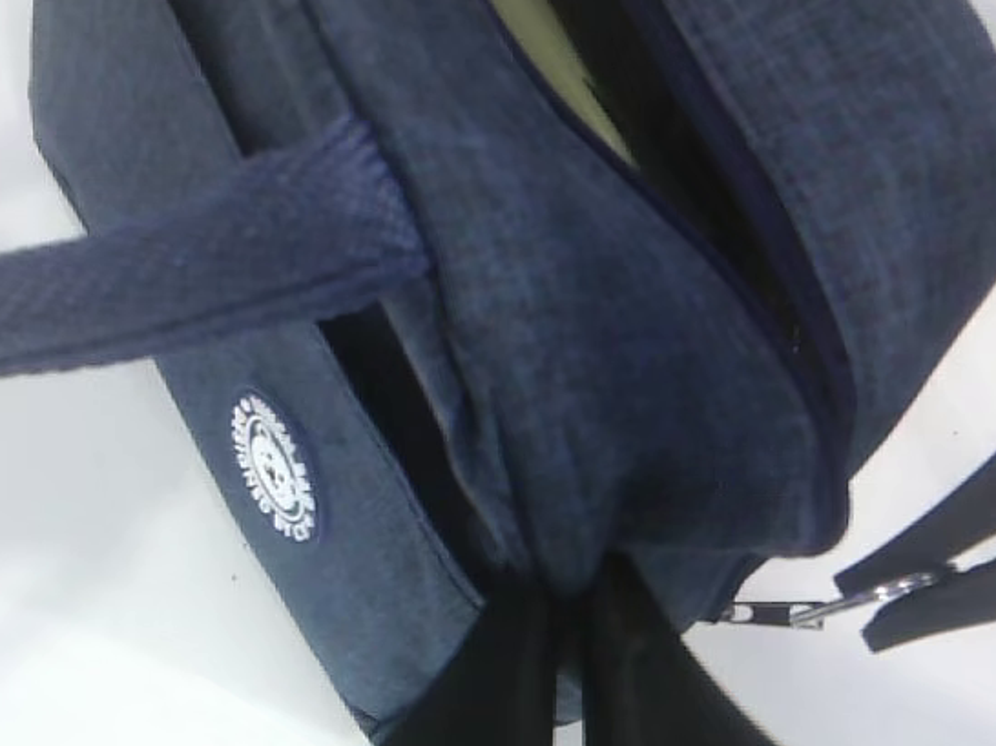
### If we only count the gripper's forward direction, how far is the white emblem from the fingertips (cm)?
3.3

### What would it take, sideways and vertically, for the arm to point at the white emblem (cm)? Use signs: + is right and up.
[-4.9, 1.0]

